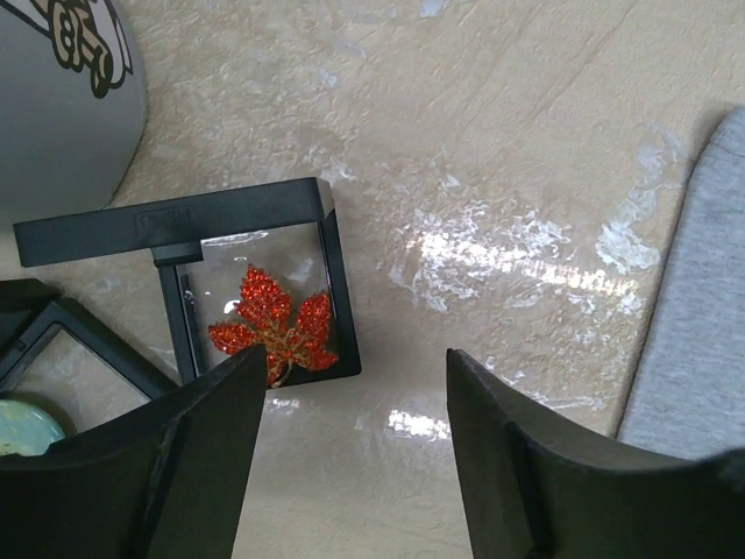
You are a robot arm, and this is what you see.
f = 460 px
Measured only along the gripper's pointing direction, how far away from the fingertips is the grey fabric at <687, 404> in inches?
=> 0.3 in
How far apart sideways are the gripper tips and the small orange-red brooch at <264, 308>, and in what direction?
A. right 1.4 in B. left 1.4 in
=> B
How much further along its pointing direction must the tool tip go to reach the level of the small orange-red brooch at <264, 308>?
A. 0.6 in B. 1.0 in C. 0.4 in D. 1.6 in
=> B
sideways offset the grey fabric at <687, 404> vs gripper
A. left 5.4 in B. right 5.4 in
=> B
